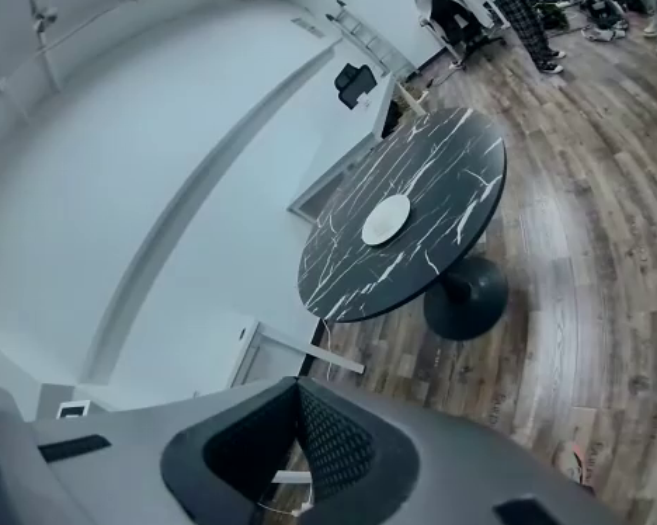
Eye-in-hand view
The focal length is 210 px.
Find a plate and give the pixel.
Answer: <383, 219>
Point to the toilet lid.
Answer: Not in the image.
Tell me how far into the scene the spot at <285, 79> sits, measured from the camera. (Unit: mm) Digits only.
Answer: 1893
